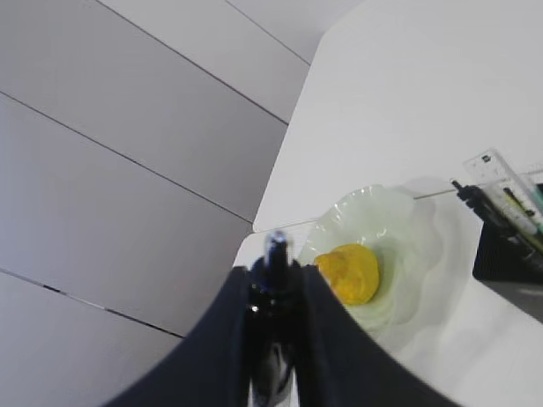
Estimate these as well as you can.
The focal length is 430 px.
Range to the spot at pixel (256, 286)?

10.1 centimetres

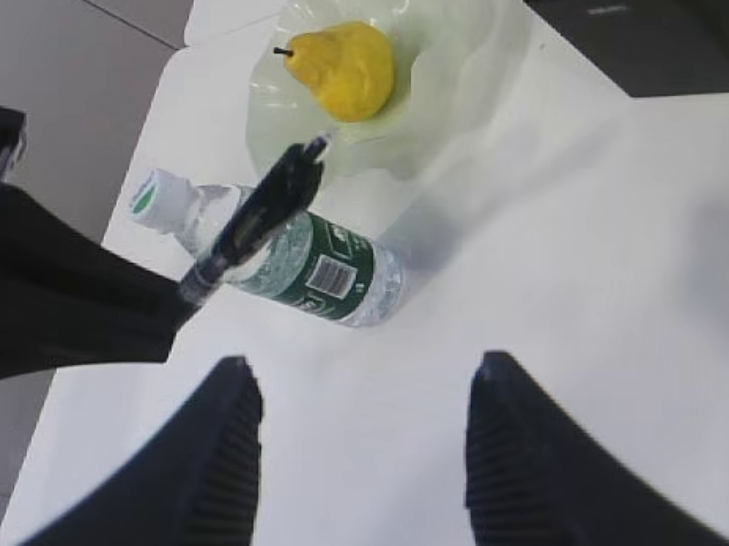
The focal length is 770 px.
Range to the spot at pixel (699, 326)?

35.8 centimetres

